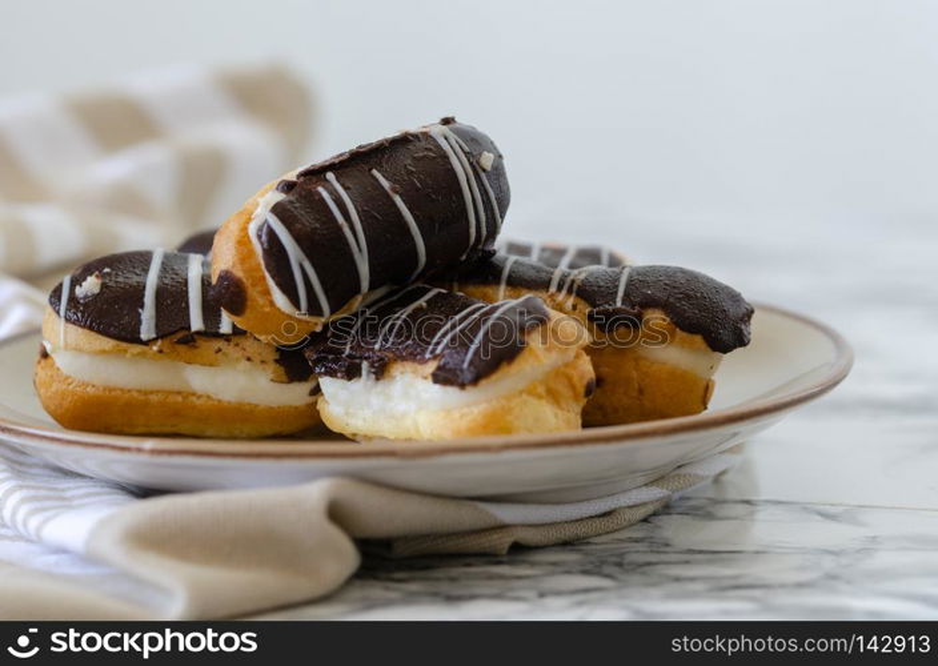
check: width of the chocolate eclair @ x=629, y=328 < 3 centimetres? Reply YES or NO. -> NO
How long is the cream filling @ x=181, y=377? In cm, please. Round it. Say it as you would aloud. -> seven centimetres
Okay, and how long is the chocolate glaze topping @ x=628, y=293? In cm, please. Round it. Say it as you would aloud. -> eight centimetres
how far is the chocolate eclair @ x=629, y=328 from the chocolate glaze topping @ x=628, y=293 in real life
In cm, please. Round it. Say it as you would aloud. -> one centimetre
